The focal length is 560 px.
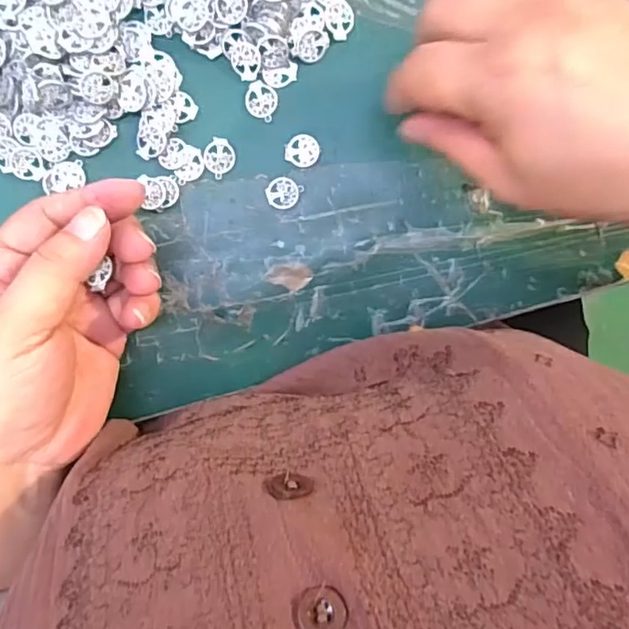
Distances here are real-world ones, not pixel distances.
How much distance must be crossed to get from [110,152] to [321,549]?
0.661 ft

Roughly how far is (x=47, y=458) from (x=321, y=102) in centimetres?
19.8

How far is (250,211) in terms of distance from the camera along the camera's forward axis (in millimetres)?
267

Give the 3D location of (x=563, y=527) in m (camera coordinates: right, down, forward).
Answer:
(0.065, 0.057, 0.154)

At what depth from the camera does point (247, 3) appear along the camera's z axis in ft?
0.798

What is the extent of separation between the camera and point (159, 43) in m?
0.252

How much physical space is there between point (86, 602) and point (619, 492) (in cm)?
15.0

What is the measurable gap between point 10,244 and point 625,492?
0.733 feet

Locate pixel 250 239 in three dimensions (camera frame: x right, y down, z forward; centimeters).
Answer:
(-3.2, -3.7, 26.9)

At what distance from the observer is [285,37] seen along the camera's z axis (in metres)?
0.252

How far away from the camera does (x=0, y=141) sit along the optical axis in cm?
25.1

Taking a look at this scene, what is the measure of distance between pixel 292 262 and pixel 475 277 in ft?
0.297

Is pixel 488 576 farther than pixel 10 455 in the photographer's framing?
No

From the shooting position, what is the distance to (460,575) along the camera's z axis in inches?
5.88

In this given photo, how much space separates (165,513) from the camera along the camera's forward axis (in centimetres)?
16.9

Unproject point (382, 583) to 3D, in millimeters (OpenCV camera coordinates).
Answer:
(17, 71, 150)

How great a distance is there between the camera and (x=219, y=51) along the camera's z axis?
25.5 cm

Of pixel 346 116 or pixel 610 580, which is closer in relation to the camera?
pixel 610 580

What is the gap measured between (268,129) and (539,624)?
21.9cm

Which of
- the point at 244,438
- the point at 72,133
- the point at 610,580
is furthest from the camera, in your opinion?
the point at 72,133

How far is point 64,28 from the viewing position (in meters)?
0.238

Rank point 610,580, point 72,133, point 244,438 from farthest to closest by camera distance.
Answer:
point 72,133 → point 244,438 → point 610,580

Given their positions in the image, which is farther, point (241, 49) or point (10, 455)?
point (241, 49)
